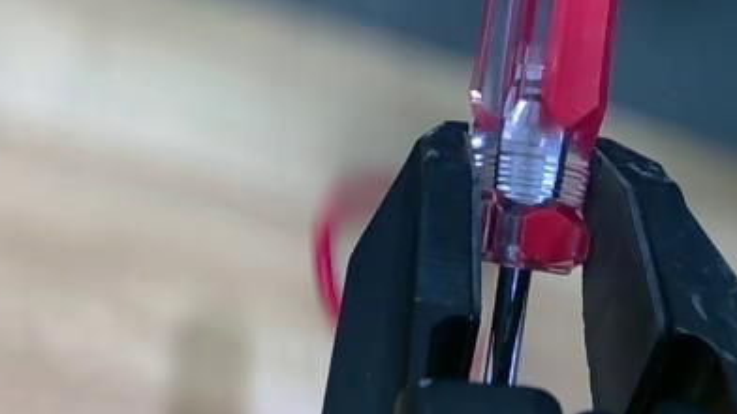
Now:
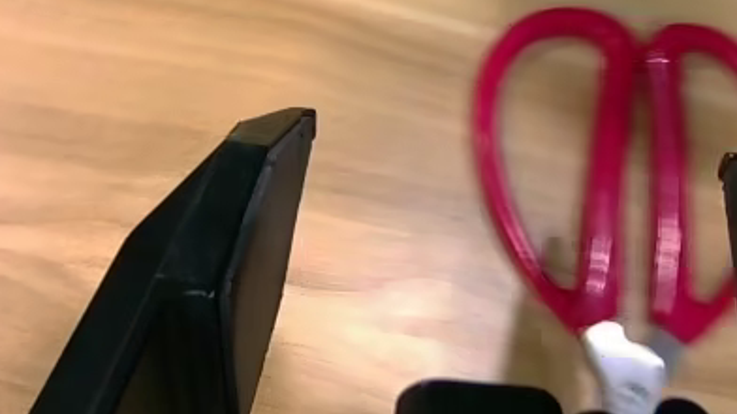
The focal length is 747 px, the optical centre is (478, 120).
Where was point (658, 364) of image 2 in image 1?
hidden
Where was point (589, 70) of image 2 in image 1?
hidden
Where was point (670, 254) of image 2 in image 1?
hidden
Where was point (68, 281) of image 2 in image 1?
[80, 321]
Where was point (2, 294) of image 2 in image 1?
[36, 326]
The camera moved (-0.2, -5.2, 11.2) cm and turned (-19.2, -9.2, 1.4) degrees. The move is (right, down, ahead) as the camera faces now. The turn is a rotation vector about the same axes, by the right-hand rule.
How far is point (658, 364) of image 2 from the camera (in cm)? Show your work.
Match in image 1: hidden, so can't triangulate
Depth by eye ≈ 16.2 cm
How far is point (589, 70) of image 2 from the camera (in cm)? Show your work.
Match in image 1: hidden, so can't triangulate
Depth by eye ≈ 18.9 cm
